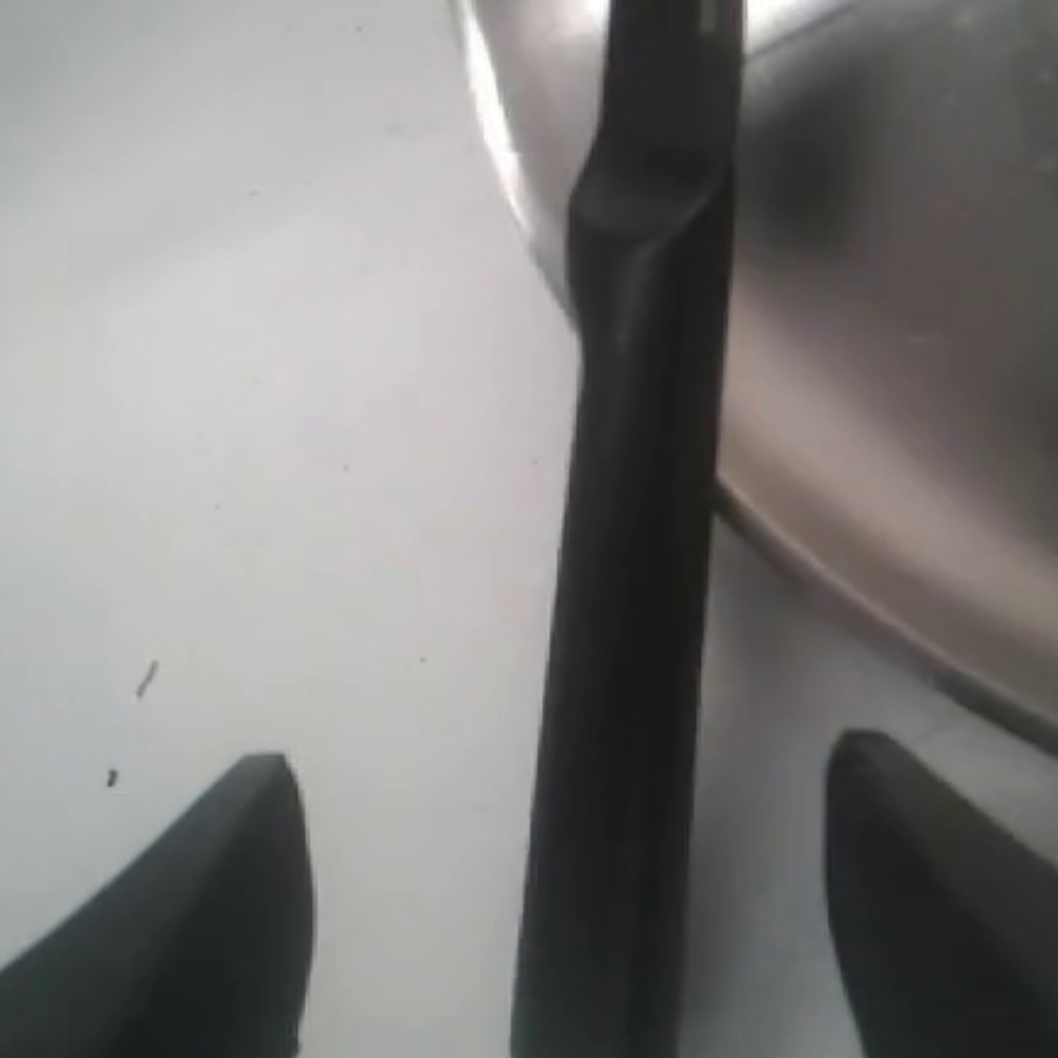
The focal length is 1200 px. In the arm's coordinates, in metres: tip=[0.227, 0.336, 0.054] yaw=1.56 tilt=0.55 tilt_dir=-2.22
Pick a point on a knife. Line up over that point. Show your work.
Knife: pixel (648, 245)
Going straight down, the gripper lands at: (601, 833)
Gap right in the picture: about 0.004 m
Gap up in the picture: about 0.063 m
Picture right, in the arm's axes = (cos(yaw), sin(yaw)) = (cos(1.56), sin(1.56)) = (0.011, 1.000)
Picture up, in the arm's axes = (-sin(yaw), cos(yaw)) = (-1.000, 0.011)
Move = gap right * picture right + gap up * picture up = 0.004 * (0.011, 1.000) + 0.063 * (-1.000, 0.011) = (-0.063, 0.005) m
New position = tip + move = (0.227, 0.336) + (-0.063, 0.005) = (0.164, 0.341) m
Distance to move = sqrt((-0.063)^2 + 0.005^2) = 0.063 m
Lined up to begin with (within 0.02 m)? 0.063 >= 0.02, so no
